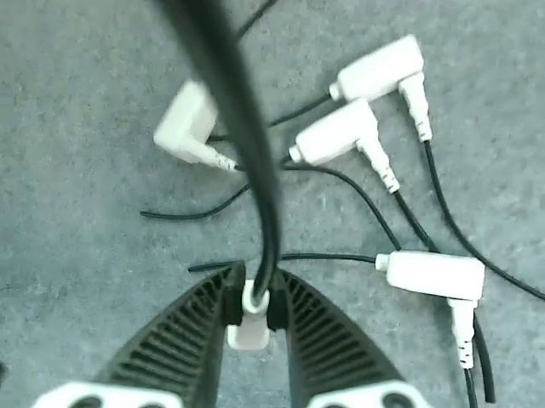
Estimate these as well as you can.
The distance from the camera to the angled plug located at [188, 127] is 25.3 cm.
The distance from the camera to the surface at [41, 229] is 31.5 cm.
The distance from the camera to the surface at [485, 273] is 22.5 cm.
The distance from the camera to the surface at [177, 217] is 28.0 cm.
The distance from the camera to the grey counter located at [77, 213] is 30.7 cm.
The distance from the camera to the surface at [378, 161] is 23.1 cm.
